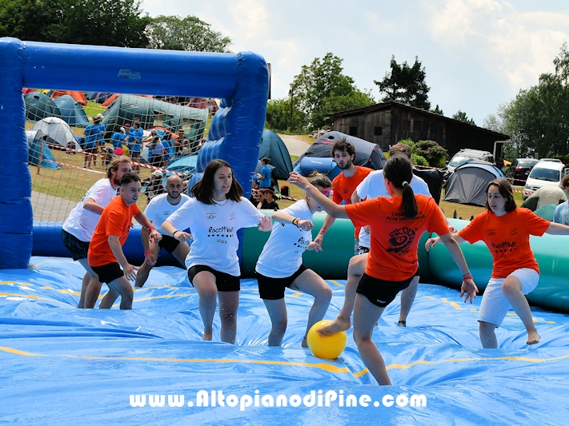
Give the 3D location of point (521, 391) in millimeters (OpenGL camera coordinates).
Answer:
(1286, -969, -3502)

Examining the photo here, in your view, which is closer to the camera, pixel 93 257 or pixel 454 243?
pixel 454 243

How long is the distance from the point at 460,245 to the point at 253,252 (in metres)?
2.56

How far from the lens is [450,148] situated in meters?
38.6

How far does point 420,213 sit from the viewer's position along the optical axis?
403 centimetres

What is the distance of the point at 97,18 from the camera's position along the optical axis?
49162 millimetres

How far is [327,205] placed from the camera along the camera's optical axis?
398cm

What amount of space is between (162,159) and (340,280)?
14.0ft

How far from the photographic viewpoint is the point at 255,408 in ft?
9.79

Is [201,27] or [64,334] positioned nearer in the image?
[64,334]

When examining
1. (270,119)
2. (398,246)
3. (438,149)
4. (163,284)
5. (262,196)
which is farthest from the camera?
(270,119)

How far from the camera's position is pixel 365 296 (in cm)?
399

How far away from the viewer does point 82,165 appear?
1295 cm

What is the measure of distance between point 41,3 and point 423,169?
37753 mm

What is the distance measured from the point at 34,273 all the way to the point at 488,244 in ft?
16.4

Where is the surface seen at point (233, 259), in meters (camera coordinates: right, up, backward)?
(-0.38, -0.35, -4.82)

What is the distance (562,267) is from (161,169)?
20.2 feet

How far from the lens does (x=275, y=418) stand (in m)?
2.88

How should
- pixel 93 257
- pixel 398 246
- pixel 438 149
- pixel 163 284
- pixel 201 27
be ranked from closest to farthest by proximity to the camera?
pixel 398 246 < pixel 93 257 < pixel 163 284 < pixel 438 149 < pixel 201 27

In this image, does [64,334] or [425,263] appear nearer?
[64,334]

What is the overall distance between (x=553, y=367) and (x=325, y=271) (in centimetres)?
441

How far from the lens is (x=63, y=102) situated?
1255cm

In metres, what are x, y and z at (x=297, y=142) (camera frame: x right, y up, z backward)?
(0.79, 4.33, -39.54)
